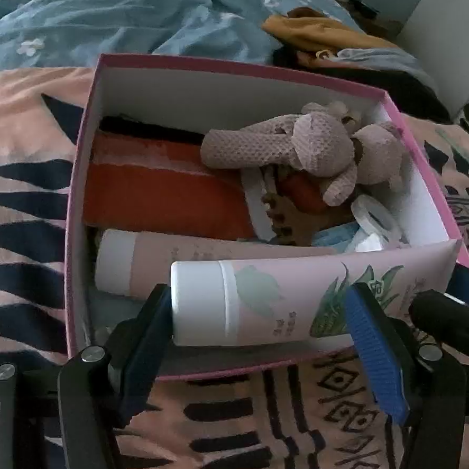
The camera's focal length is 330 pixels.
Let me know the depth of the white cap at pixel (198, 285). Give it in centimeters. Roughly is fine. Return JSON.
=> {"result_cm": 11}
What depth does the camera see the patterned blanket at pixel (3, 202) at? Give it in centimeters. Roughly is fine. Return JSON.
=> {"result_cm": 23}
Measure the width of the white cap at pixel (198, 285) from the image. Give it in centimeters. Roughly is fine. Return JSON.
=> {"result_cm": 2}
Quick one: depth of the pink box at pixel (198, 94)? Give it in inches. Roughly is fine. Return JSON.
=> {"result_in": 11}
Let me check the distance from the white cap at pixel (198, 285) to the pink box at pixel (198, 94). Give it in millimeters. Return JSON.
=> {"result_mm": 223}
